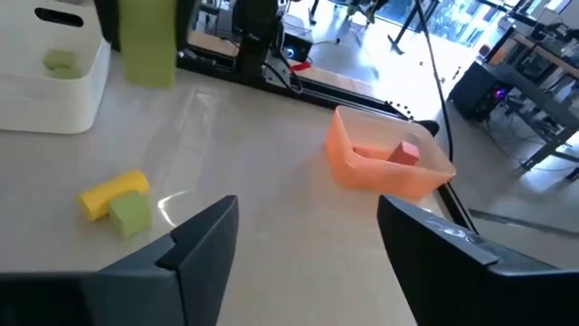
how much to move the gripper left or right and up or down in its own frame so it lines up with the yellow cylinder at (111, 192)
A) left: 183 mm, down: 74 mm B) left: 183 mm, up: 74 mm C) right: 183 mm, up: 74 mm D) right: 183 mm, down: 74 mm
A
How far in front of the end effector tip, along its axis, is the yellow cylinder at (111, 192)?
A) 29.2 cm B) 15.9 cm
B
